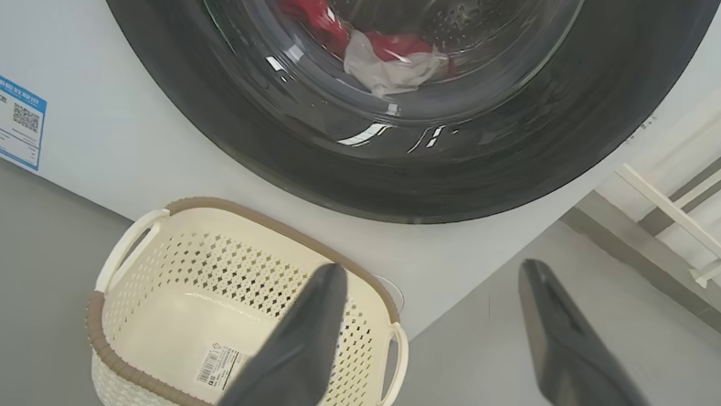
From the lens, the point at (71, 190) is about 562mm away.
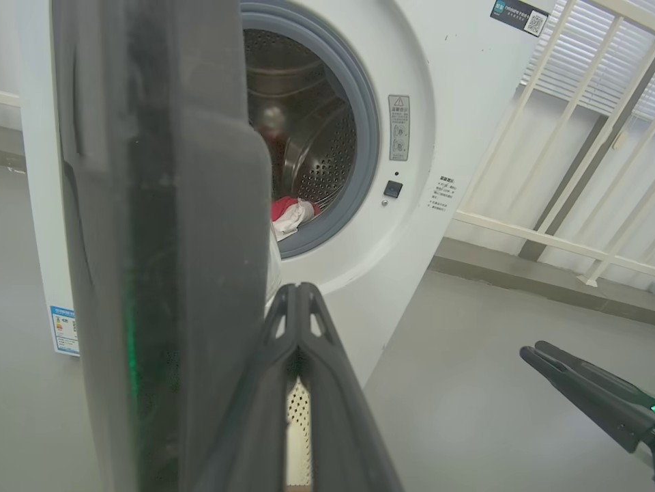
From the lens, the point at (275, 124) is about 701mm away.
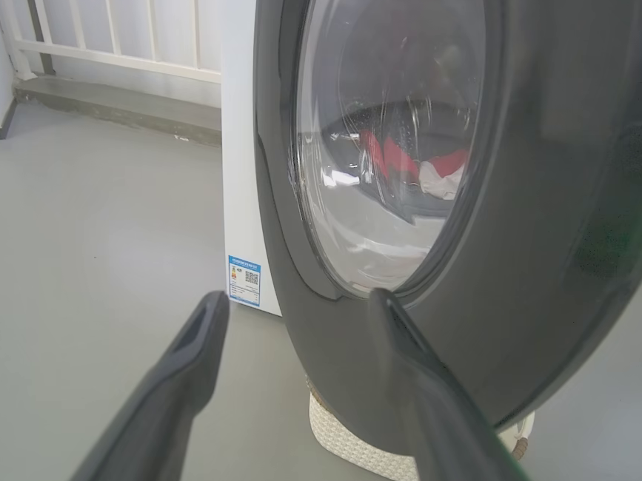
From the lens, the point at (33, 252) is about 758mm away.
